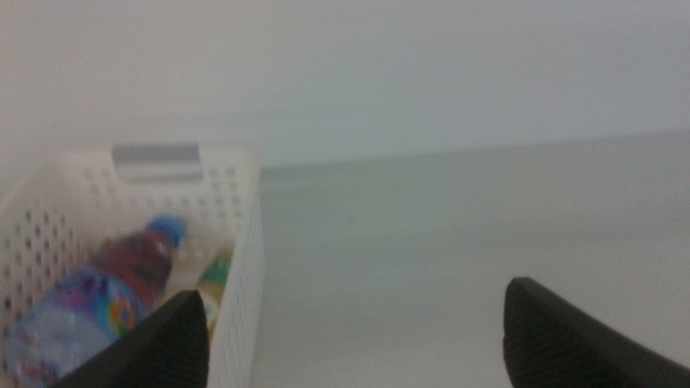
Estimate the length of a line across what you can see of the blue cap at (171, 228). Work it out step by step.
Real span ≈ 3.1 cm
Edges: (154, 218), (183, 236)
Apparent span = √((183 - 154)² + (236 - 218)²) = 34 px
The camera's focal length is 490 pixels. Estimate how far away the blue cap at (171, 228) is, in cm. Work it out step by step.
Depth = focal length · real span / apparent span = 490 · 3.1 / 34 = 44.7 cm
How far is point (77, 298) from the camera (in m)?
0.323
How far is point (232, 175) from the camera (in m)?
0.428
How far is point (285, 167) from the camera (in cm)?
66.3
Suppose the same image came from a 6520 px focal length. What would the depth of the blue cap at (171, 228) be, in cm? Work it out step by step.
Depth = focal length · real span / apparent span = 6520 · 3.1 / 34 = 594.5 cm
